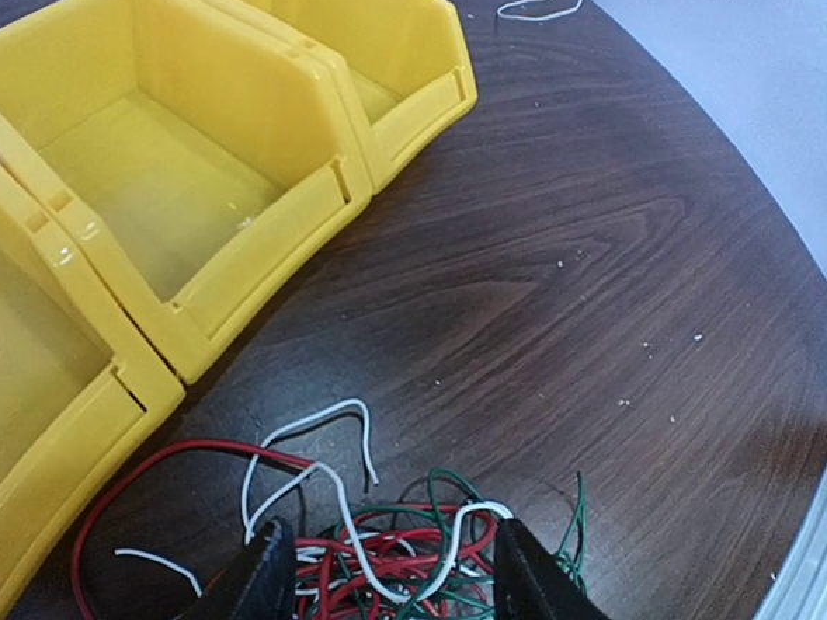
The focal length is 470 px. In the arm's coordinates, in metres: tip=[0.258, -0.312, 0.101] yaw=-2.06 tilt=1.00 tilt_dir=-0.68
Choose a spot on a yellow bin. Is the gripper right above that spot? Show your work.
Yellow bin: pixel (388, 38)
Going straight down, the gripper lands at: (334, 547)
Offset right in the picture ≈ 0.005 m
Offset up in the picture ≈ 0.279 m
Picture right, in the arm's axes = (cos(yaw), sin(yaw)) = (cos(-2.06), sin(-2.06)) = (-0.470, -0.883)
Picture up, in the arm's axes = (-sin(yaw), cos(yaw)) = (0.883, -0.470)
Move = offset right × picture right + offset up × picture up = 0.005 × (-0.470, -0.883) + 0.279 × (0.883, -0.470) = (0.244, -0.136) m
Target = tip + move = (0.258, -0.312) + (0.244, -0.136) = (0.502, -0.448) m
Length of the move = √(0.244² + (-0.136)²) = 0.279 m
Lined up (within 0.02 m)? 0.279 ≥ 0.02, so no
